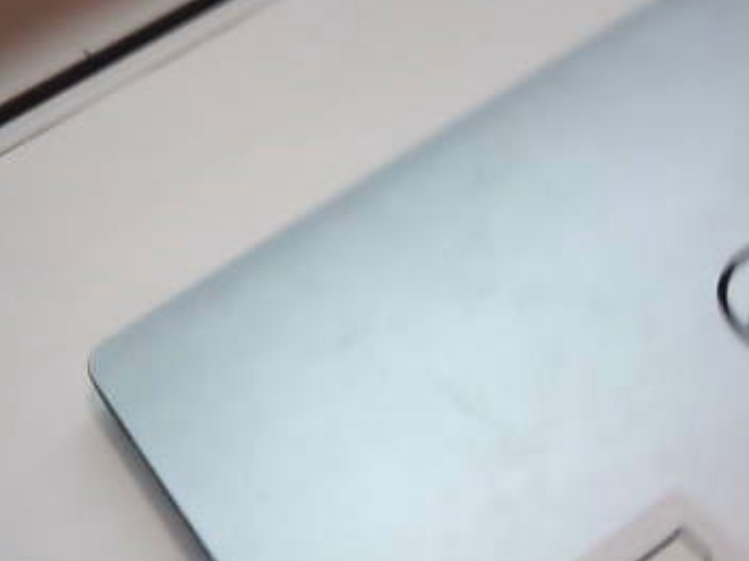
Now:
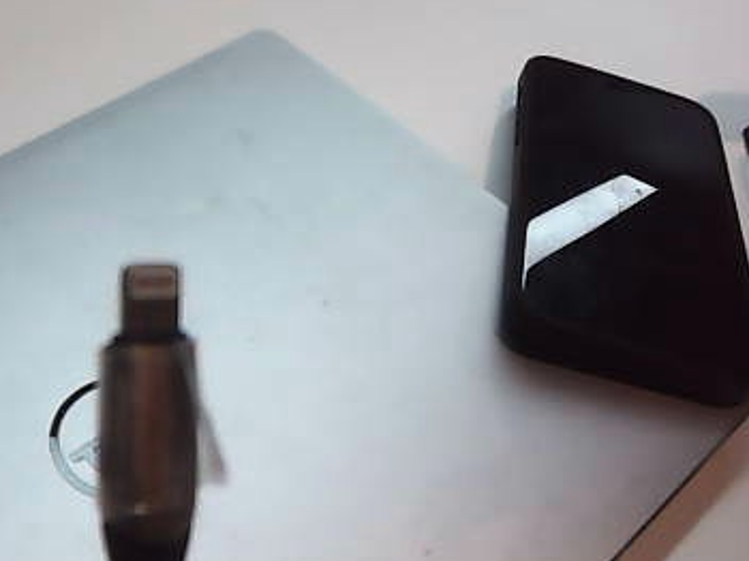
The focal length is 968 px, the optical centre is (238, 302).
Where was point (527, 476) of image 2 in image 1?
out of view
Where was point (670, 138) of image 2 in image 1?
out of view
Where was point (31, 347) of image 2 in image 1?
[669, 215]
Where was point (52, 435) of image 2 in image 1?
[720, 298]
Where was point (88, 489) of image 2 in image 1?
out of view
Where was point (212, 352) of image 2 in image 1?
out of view
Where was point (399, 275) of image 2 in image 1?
out of view
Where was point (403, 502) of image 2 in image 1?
out of view
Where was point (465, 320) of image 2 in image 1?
out of view
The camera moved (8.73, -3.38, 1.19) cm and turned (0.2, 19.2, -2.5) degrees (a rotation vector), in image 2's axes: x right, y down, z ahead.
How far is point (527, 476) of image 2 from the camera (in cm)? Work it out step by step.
Match in image 1: out of view, so can't triangulate
Depth by eye ≈ 27.8 cm
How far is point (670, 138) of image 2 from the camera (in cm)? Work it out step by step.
Match in image 1: out of view, so can't triangulate
Depth by eye ≈ 37.4 cm
